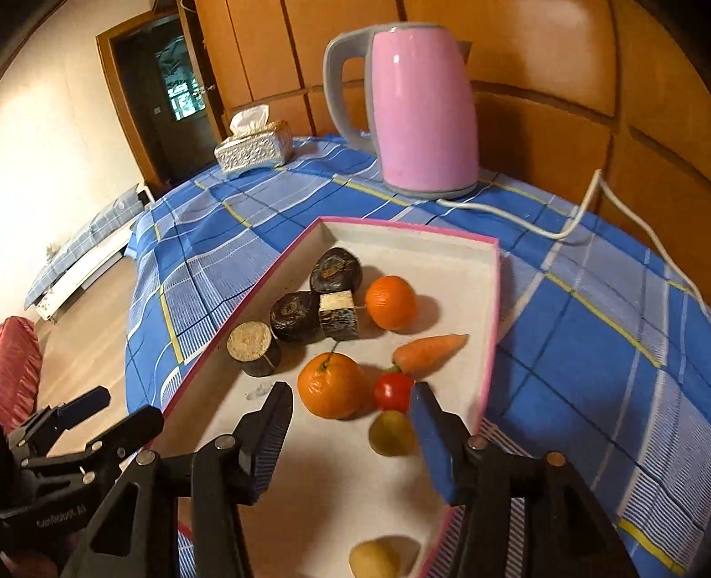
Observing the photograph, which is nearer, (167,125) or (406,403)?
(406,403)

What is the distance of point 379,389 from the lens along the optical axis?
15.2 cm

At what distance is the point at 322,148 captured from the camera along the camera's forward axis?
60.3 cm

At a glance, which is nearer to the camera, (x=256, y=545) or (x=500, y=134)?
(x=256, y=545)

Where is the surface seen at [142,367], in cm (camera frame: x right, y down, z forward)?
(-26.7, 9.2, 26.6)

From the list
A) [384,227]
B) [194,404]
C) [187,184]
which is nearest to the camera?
[194,404]

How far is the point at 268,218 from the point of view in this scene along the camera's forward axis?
1.272 feet

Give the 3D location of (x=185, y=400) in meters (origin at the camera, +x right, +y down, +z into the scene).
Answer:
(-0.121, 0.077, 0.161)

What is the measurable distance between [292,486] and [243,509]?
0.037 meters

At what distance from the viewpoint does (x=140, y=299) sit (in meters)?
0.326

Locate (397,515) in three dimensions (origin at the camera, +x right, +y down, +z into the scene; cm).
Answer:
(2.4, 12.0, 11.3)

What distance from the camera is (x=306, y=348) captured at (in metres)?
0.204

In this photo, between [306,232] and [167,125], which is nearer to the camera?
[306,232]

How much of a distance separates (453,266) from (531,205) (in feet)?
0.617

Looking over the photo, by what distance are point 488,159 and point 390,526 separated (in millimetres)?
507

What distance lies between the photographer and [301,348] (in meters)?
0.204

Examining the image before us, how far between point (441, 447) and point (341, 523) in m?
0.094

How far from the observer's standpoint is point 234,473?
0.202 ft

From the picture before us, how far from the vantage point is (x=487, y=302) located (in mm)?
204

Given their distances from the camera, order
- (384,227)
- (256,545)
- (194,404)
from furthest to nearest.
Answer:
1. (384,227)
2. (194,404)
3. (256,545)

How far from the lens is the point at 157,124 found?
8.745 feet

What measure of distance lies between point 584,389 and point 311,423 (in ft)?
0.653

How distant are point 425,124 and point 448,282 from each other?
0.632 ft
